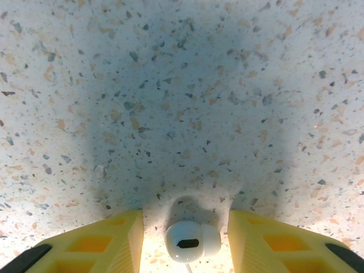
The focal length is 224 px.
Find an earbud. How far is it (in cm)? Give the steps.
Position in the image: (192, 242)
Edge pixels: (193, 221), (193, 261)
Apparent size = 261 - 221 = 40 px
Real size ~ 1.4 cm
Distance = focal length * real size / apparent size = 224 * 1.4 / 40 = 7.8 cm
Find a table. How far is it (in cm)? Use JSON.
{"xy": [171, 85], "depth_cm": 7.1}
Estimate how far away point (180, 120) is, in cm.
7.6
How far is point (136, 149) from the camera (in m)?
0.080
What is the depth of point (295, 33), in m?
0.064
